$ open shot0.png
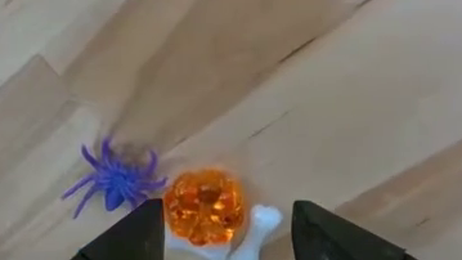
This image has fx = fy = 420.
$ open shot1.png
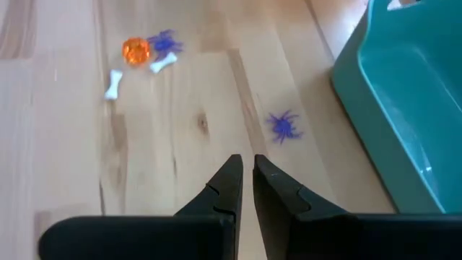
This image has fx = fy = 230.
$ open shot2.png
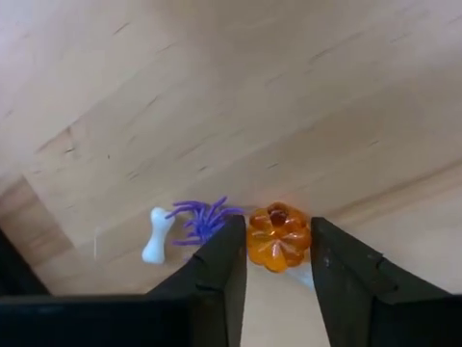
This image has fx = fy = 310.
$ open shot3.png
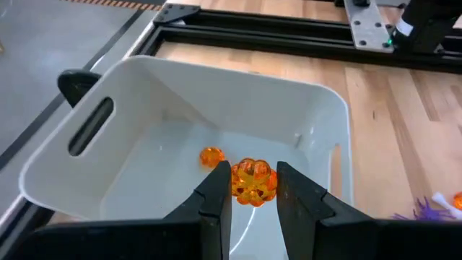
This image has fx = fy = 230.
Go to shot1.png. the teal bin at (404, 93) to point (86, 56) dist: 29.7 cm
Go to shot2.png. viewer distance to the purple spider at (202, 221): 12.6 cm
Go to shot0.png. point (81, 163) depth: 12.3 cm
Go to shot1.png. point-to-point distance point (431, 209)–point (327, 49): 16.1 cm
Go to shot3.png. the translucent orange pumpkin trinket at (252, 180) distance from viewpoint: 10.8 cm
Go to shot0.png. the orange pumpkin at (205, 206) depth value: 12.1 cm
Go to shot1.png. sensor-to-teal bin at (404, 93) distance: 22.4 cm
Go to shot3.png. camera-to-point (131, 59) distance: 20.5 cm
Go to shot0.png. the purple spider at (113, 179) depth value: 12.3 cm
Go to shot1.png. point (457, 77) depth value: 22.3 cm
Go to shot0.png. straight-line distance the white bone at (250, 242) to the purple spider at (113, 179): 4.8 cm
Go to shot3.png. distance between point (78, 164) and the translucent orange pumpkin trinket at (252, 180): 14.2 cm
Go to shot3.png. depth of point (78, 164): 17.5 cm
